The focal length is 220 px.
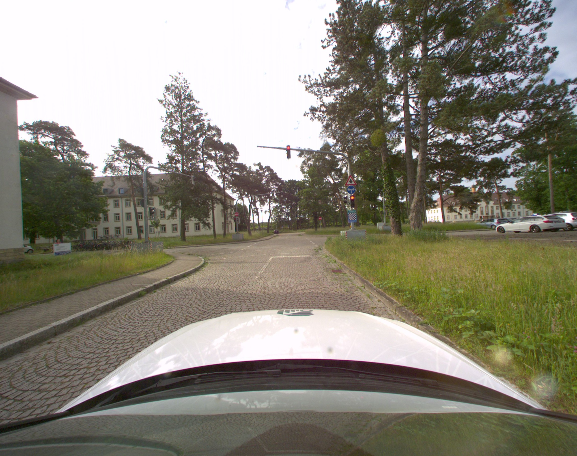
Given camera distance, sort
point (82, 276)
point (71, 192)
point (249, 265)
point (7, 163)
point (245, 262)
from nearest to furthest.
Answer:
point (82, 276)
point (249, 265)
point (245, 262)
point (7, 163)
point (71, 192)

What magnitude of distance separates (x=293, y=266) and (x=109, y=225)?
66.6m

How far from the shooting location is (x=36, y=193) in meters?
24.8

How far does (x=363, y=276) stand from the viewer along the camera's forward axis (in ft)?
20.4

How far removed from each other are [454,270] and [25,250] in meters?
24.7

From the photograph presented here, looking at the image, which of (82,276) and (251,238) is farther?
(251,238)

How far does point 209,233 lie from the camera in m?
55.8

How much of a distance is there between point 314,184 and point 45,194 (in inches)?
1592

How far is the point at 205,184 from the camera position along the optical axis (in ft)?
101

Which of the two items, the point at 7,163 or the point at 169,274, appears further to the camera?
the point at 7,163

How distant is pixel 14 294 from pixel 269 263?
698 cm

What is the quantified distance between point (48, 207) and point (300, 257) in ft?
104

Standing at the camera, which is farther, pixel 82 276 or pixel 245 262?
pixel 245 262

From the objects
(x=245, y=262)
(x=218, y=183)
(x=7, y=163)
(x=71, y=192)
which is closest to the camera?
(x=245, y=262)

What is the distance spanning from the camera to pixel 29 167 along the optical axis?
963 inches

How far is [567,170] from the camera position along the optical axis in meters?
54.6

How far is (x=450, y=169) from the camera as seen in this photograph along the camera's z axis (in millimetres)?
17511

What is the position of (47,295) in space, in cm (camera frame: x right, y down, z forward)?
(-582, 162, 536)

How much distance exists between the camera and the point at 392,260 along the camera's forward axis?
6.16 m

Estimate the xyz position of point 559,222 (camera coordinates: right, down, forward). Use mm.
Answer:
(21626, -434, 16965)

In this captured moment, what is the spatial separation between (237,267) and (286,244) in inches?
461

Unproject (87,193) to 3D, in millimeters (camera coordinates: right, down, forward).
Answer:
(-24649, -4169, 27045)

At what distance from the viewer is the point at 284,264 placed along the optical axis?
30.4 feet
